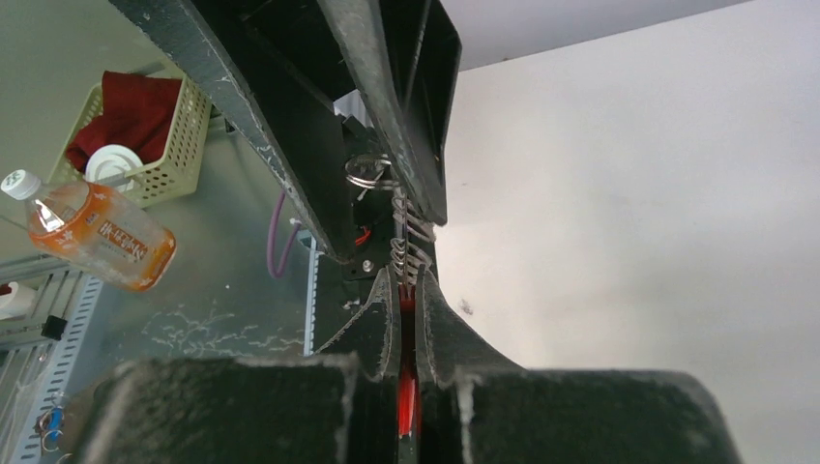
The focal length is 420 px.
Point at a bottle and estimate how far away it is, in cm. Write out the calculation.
Location: (92, 229)
Edge pixels: (68, 260), (103, 186)
Apparent size = √((103 − 68)² + (260 − 186)²) = 82 px
Physical size ≈ 9.5 cm
Depth = focal length × physical size / apparent size = 420 × 9.5 / 82 = 48.7 cm
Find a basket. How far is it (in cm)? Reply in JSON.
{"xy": [166, 179], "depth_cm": 63.5}
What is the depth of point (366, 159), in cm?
44.9
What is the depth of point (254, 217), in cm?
61.2
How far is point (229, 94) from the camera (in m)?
0.13
